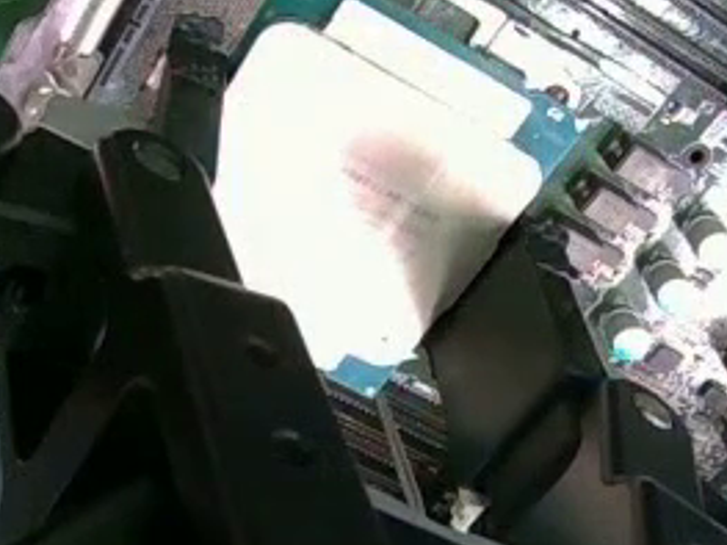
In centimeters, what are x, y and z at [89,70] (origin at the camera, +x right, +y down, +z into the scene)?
(-5.1, -3.7, 19.9)

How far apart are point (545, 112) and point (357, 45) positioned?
0.088 ft

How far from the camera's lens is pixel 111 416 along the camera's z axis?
0.087 meters

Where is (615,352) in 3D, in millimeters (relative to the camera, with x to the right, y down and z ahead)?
(52, 17, 234)

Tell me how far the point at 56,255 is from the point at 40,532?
0.038 m

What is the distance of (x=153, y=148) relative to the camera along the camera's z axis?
0.364ft

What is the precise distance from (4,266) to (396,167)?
0.059 meters

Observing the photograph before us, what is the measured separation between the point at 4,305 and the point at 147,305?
0.023m

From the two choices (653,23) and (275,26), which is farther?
(653,23)

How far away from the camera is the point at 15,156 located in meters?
0.106

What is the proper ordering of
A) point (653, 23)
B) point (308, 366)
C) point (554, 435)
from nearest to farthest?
point (308, 366) < point (554, 435) < point (653, 23)

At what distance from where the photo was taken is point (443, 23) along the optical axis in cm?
20.3

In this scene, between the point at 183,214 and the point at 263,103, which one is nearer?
the point at 183,214

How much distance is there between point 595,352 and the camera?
0.430 ft

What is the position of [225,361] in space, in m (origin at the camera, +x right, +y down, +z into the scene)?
(-0.010, 0.007, 0.082)

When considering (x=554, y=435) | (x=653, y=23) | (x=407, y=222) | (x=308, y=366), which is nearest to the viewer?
(x=308, y=366)

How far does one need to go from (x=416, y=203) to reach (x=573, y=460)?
43 millimetres

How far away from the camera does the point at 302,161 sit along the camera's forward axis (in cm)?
14.2

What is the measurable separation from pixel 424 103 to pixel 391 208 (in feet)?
0.050

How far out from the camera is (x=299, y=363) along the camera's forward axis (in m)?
0.087

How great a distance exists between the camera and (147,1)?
0.194m

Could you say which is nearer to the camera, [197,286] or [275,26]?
[197,286]

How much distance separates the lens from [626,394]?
0.123 meters
